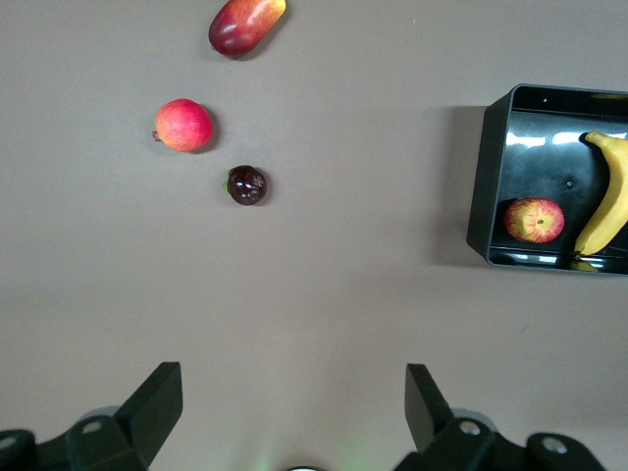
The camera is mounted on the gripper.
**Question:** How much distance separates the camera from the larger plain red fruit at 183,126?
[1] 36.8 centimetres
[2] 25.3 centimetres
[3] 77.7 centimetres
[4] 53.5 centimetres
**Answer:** 4

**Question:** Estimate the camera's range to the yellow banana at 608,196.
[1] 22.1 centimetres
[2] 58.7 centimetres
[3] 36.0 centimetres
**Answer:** 2

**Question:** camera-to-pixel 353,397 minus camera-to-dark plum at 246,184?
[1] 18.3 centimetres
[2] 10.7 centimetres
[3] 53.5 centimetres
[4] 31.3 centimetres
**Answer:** 2

